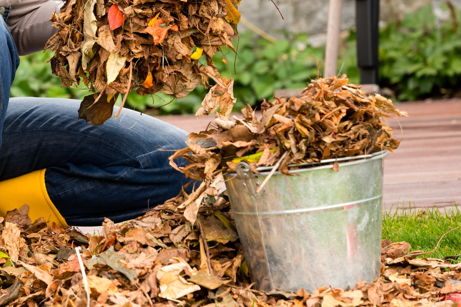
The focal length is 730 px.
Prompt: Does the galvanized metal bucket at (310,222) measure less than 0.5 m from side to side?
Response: yes

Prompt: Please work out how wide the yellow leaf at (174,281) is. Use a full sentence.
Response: Width-wise, the yellow leaf at (174,281) comes in at 0.07 m.

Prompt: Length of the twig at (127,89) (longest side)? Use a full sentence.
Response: The longest measurement of the twig at (127,89) is around 0.11 m.

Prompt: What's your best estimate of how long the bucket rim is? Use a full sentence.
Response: The length of the bucket rim is about 0.30 m.

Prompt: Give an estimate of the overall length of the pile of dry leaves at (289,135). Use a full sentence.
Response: Physically, the pile of dry leaves at (289,135) is about 0.42 m in length.

